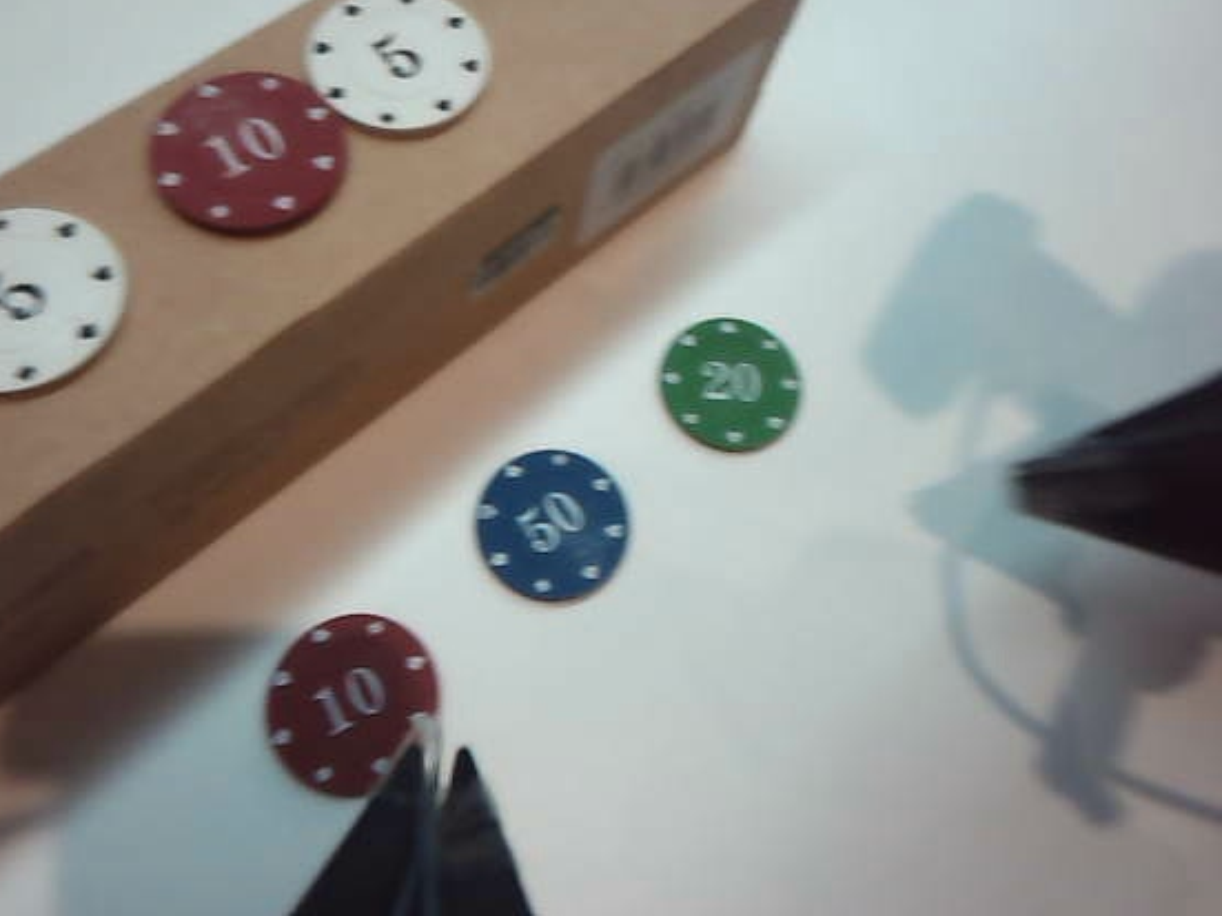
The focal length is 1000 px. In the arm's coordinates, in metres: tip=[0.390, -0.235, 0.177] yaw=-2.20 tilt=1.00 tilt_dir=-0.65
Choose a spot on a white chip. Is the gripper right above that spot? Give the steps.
White chip: at (12, 300)
Where the gripper would land: (454, 867)
Gap right in the image ≈ -0.084 m
Gap up in the image ≈ 0.087 m
Image right, in the arm's axes = (cos(yaw), sin(yaw)) = (cos(-2.20), sin(-2.20)) = (-0.589, -0.808)
Image up, in the arm's axes = (-sin(yaw), cos(yaw)) = (0.808, -0.589)
Move = gap right * image right + gap up * image up = -0.084 * (-0.589, -0.808) + 0.087 * (0.808, -0.589) = (0.120, 0.017) m
New position = tip + move = (0.390, -0.235) + (0.120, 0.017) = (0.510, -0.218) m
Length of the move = sqrt(0.120^2 + 0.017^2) = 0.121 m
Lined up (within 0.02 m)? 0.121 >= 0.02, so no
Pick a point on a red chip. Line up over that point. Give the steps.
Red chip: at (249, 149)
Where the gripper would land: (454, 867)
Gap right in the image ≈ -0.046 m
Gap up in the image ≈ 0.125 m
Image right, in the arm's axes = (cos(yaw), sin(yaw)) = (cos(-2.20), sin(-2.20)) = (-0.589, -0.808)
Image up, in the arm's axes = (-sin(yaw), cos(yaw)) = (0.808, -0.589)
Move = gap right * image right + gap up * image up = -0.046 * (-0.589, -0.808) + 0.125 * (0.808, -0.589) = (0.128, -0.036) m
New position = tip + move = (0.390, -0.235) + (0.128, -0.036) = (0.518, -0.271) m
Length of the move = sqrt(0.128^2 + (-0.036)^2) = 0.133 m
Lined up to begin with (within 0.02 m)? 0.133 >= 0.02, so no
